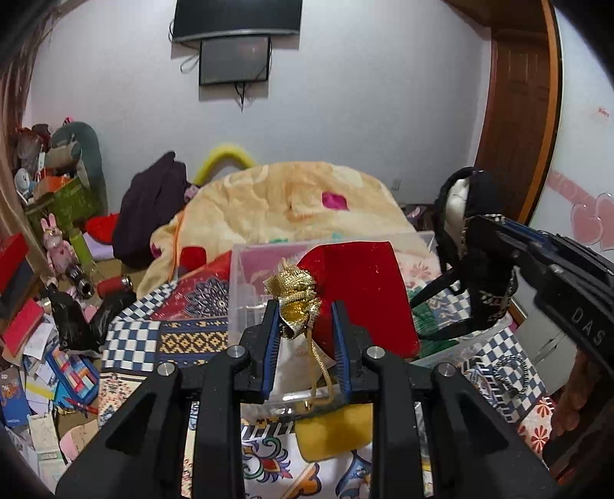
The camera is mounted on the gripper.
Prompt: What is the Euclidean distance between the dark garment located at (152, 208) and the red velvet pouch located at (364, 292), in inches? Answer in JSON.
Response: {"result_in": 28.6}

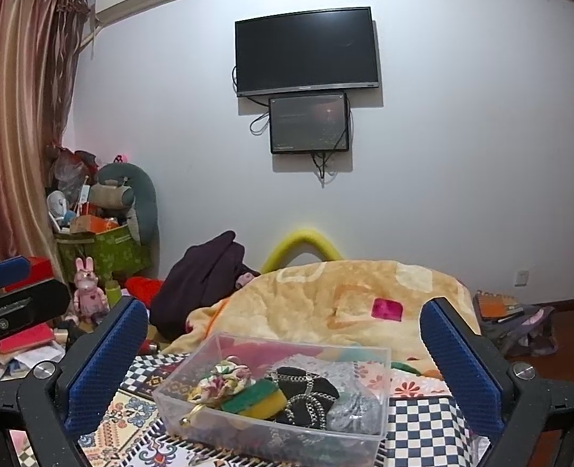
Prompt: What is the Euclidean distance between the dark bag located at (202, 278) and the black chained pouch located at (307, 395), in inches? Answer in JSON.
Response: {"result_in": 29.8}

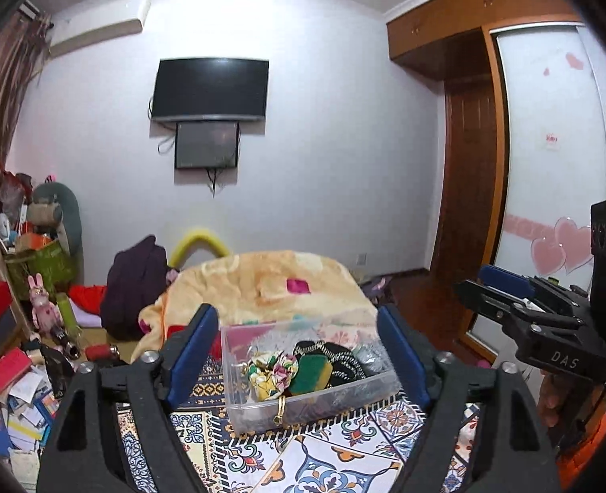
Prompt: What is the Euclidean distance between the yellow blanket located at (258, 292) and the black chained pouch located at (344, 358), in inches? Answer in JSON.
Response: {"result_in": 21.3}

